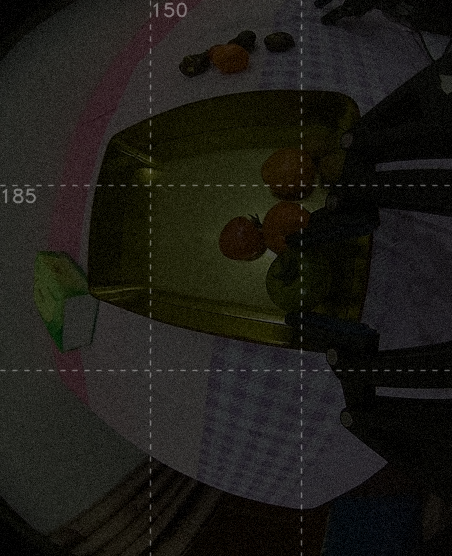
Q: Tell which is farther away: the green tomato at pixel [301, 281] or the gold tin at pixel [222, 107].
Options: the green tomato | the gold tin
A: the gold tin
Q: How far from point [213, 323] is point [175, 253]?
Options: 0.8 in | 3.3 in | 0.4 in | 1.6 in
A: 3.3 in
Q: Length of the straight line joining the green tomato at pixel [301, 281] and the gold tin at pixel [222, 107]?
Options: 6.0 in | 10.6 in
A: 6.0 in
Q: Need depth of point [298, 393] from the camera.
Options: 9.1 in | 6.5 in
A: 6.5 in
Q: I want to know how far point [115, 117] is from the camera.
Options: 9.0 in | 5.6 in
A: 9.0 in
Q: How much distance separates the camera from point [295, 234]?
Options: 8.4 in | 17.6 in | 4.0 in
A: 4.0 in
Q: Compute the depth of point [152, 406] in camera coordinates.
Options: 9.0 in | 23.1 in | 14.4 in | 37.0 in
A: 9.0 in
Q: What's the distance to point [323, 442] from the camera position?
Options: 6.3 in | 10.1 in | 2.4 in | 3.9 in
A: 6.3 in
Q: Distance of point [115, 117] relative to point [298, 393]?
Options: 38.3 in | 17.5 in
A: 17.5 in
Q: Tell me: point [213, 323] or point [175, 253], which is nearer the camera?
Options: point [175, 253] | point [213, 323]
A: point [213, 323]
